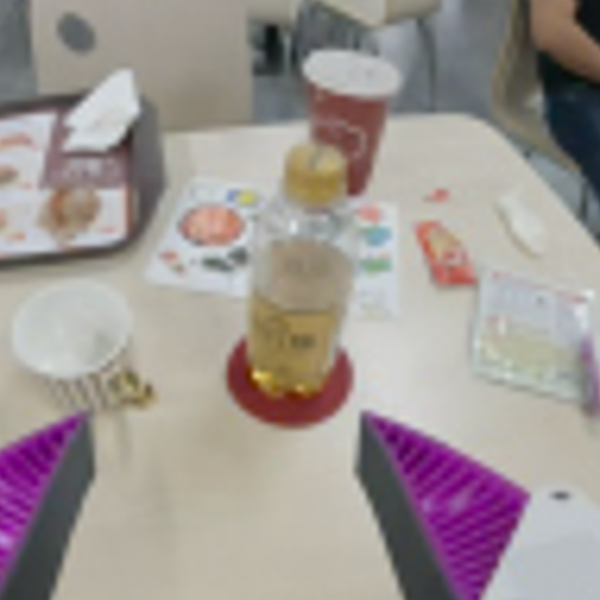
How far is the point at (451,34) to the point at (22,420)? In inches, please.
134.3 in
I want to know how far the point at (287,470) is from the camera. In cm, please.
34.6 cm
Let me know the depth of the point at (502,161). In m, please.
0.619 m
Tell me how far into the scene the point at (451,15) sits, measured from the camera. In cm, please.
335.0 cm
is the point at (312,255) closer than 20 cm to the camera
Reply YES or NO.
NO
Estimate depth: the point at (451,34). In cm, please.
306.1 cm
